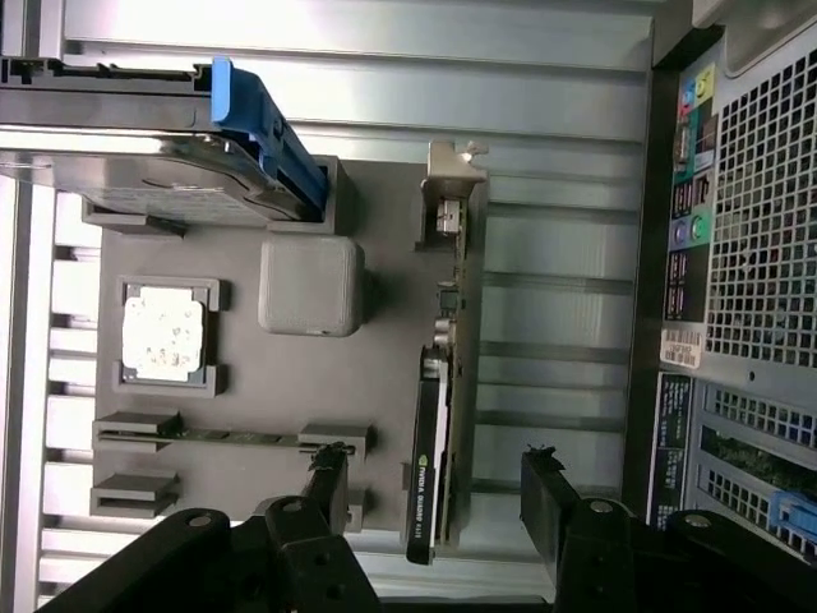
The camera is 290 mm above the tabletop.
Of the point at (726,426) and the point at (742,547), the point at (742,547) is higher.
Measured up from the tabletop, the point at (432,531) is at 79 mm.
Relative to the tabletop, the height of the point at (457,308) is 82 mm.
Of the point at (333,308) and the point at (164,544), the point at (164,544) is higher.
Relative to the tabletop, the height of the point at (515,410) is 0 mm.
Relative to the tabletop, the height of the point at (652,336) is 16 mm.
